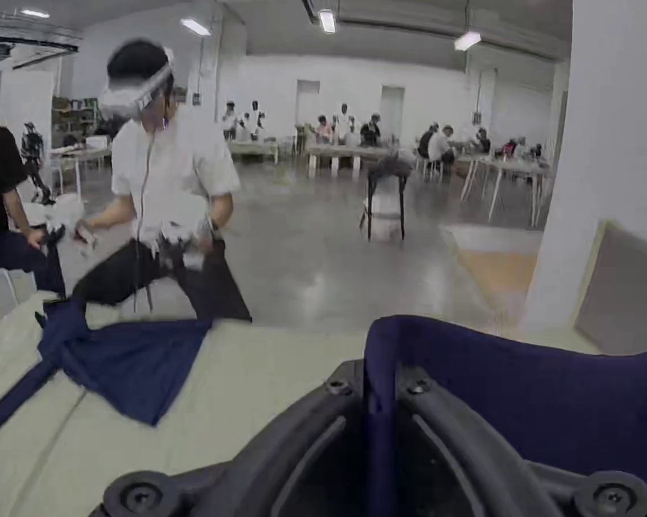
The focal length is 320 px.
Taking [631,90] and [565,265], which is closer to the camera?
[631,90]

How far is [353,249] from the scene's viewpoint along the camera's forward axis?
2.862m

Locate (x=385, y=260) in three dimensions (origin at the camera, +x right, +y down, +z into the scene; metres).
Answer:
(0.511, 0.021, 2.658)

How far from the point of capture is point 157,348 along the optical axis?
78.2 cm

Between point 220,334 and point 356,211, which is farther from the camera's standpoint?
point 356,211

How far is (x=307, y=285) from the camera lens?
2297 millimetres

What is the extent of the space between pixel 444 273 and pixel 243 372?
6.729 ft

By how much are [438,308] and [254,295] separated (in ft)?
4.004

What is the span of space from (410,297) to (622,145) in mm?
1608

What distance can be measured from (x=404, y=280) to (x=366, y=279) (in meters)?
0.286

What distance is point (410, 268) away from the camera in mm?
2540

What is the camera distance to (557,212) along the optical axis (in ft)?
3.701

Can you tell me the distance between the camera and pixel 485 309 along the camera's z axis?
6.474 ft

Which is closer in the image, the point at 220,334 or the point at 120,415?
the point at 120,415

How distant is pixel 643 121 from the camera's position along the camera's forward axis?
0.599 m

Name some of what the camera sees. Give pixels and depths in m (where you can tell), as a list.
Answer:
- white T-shirt (168, 172): 0.950 m
- cloth (572, 392)

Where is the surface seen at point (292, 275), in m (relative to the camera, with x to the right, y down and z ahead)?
(-0.227, 0.127, 2.408)

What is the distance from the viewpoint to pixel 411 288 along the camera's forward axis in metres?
2.247
